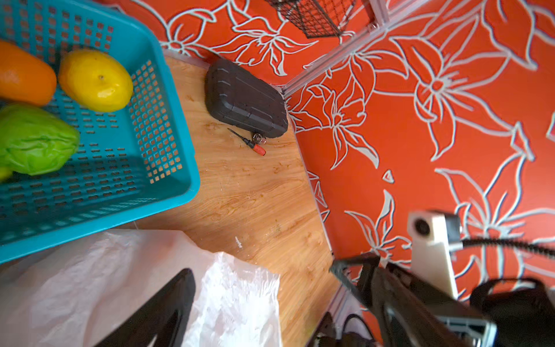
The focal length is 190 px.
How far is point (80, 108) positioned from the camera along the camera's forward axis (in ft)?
0.940

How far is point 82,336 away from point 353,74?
800 millimetres

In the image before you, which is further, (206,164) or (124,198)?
(206,164)

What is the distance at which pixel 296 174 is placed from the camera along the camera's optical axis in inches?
27.16

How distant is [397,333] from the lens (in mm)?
79

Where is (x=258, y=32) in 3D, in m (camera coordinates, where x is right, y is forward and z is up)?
(-0.062, 0.504, 0.325)

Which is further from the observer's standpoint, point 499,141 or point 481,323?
point 499,141

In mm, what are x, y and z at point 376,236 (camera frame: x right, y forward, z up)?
(341, 704, -236)

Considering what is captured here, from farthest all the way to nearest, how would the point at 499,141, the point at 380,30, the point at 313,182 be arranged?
the point at 313,182, the point at 380,30, the point at 499,141

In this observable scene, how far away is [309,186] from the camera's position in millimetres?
790

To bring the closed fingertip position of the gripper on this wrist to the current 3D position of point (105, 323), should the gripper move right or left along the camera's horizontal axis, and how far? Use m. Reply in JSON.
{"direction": "left", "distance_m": 0.153}

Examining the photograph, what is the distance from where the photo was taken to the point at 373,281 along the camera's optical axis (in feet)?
0.306

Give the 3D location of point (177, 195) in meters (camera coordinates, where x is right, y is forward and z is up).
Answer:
(-0.141, 0.260, -0.036)

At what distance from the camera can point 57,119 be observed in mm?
224

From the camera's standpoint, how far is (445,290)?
210 millimetres

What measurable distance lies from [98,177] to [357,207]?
72.1cm

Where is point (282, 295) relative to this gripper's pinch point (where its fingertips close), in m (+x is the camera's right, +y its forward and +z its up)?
(0.002, 0.389, -0.248)

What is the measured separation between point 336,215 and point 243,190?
17.73 inches

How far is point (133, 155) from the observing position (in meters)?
0.320

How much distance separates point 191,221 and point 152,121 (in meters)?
0.176

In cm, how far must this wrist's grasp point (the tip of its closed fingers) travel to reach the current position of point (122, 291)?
19.3

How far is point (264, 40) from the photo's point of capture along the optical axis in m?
0.541

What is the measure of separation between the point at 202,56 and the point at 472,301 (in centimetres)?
67.4

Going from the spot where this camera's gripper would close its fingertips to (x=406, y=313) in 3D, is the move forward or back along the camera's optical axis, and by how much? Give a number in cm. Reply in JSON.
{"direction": "back", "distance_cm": 2.5}

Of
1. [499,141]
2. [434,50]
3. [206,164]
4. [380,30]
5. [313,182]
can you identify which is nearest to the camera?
[206,164]

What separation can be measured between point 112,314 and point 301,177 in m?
0.590

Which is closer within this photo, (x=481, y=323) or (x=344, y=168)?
(x=481, y=323)
